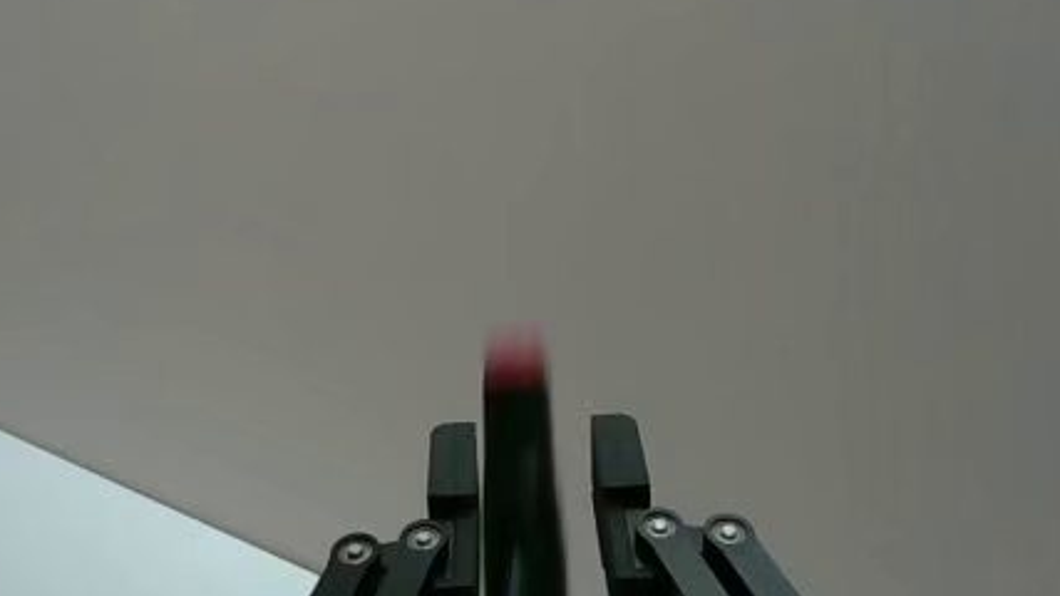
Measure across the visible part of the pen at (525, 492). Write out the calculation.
Physical span ≈ 1.2 cm
Endpoints: (482, 494), (556, 492)
Span in the image = sqrt((556 - 482)^2 + (494 - 492)^2) = 74 px
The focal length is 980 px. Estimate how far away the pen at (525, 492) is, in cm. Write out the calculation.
Depth = focal length * physical span / span in the image = 980 * 1.2 / 74 = 15.9 cm
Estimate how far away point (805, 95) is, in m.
0.352
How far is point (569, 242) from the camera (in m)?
0.408
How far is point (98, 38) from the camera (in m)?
0.536
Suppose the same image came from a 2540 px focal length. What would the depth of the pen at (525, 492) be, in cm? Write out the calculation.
Depth = focal length * physical span / span in the image = 2540 * 1.2 / 74 = 41.2 cm
